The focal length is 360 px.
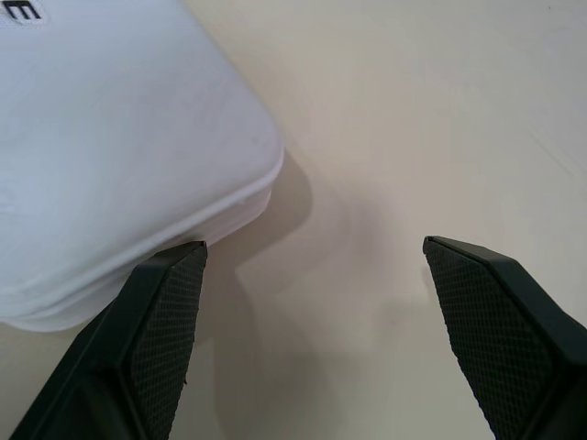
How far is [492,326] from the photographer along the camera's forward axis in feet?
0.23

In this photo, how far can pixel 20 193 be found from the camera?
0.08 m

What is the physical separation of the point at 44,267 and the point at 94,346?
0.03 metres

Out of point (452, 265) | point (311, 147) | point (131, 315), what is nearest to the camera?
point (131, 315)

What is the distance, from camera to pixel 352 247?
129 millimetres

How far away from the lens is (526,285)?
6.8cm

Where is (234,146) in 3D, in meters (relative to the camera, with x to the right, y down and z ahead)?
(-0.015, -0.020, 0.097)

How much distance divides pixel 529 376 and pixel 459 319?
23 mm

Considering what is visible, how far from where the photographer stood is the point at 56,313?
0.08 meters

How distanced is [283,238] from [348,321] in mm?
35

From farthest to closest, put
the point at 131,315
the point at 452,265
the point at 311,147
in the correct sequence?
1. the point at 311,147
2. the point at 452,265
3. the point at 131,315

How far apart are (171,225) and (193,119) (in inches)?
1.23

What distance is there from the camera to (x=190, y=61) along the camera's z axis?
108mm

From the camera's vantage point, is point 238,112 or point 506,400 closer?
point 506,400

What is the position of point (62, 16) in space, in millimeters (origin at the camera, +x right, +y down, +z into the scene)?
(-67, -60, 106)

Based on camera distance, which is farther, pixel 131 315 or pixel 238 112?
pixel 238 112

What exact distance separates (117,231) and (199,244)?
0.063ft

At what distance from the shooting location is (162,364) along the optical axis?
0.07m

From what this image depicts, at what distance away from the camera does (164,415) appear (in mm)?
68

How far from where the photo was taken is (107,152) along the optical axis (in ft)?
0.29

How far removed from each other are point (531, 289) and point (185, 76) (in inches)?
3.98

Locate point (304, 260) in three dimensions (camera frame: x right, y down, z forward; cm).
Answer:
(0.5, 1.4, 12.4)
